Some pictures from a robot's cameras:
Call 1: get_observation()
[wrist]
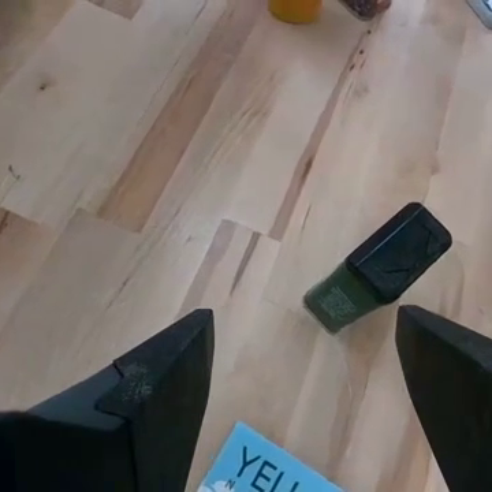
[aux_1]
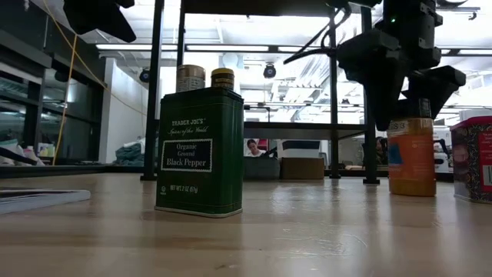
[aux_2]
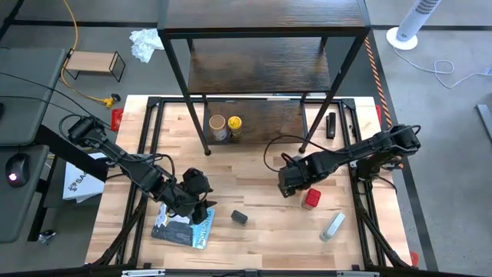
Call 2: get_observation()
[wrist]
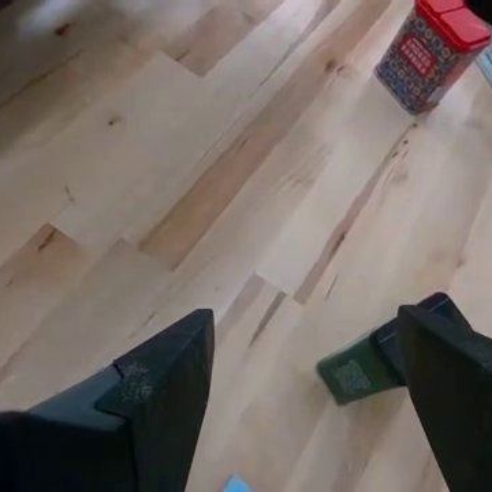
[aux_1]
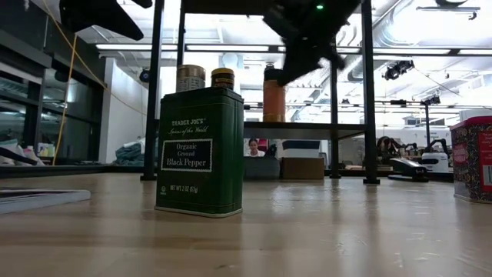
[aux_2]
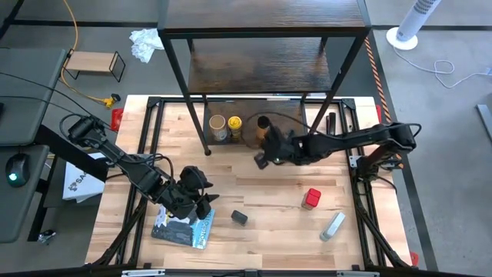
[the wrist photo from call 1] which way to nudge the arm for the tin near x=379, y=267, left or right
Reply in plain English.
Pretty sure it's right.
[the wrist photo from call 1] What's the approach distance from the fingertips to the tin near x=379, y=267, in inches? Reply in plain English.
Close to 4.2 inches.
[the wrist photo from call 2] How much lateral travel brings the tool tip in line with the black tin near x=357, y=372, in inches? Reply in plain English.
Close to 1.7 inches to the right.
